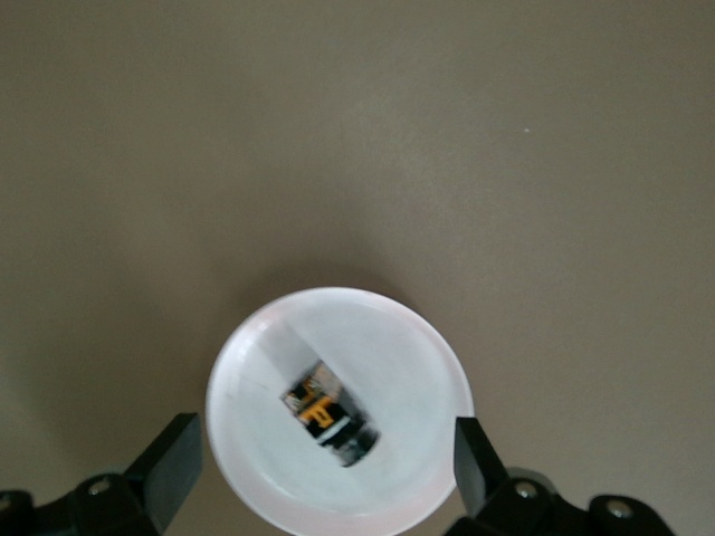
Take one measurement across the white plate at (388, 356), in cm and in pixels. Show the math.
Actual span ≈ 18.5 cm
Opposite edges: (207, 412), (473, 412)
Span in pixels = 473 − 207 = 266 px
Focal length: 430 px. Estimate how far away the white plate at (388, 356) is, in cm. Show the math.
Distance = focal length × actual span ÷ span in pixels = 430 × 18.5 ÷ 266 = 29.9 cm
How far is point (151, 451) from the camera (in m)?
0.123
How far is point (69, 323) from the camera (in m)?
0.324
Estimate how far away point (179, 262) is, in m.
0.315
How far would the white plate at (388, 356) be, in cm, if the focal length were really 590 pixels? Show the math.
Distance = focal length × actual span ÷ span in pixels = 590 × 18.5 ÷ 266 = 41.0 cm
